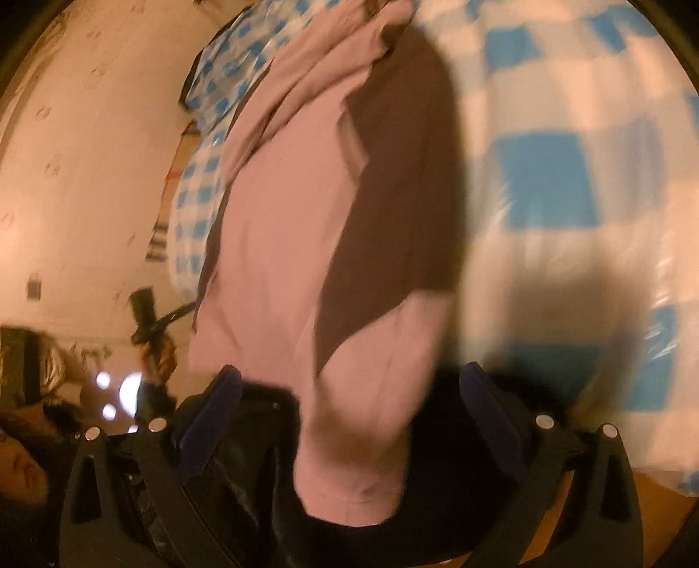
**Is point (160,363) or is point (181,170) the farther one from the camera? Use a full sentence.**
Comparing point (160,363) with point (181,170), the object at greater depth is point (181,170).

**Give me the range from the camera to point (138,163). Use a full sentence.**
Measured from the camera, point (138,163) is 79.3 cm away.

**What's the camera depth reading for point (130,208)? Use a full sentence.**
The depth of point (130,208) is 81.7 cm.

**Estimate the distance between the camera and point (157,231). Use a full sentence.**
Point (157,231) is at a depth of 92.2 cm.

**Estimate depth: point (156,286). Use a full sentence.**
By my estimate, point (156,286) is 96.0 cm from the camera.

